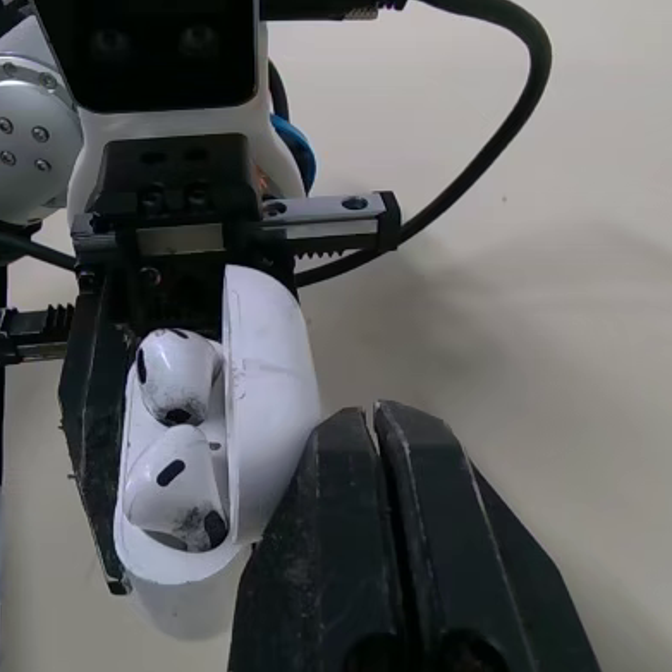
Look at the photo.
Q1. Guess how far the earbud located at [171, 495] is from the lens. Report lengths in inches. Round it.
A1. 4 inches

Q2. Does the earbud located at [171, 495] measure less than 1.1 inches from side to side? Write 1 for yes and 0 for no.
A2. 1

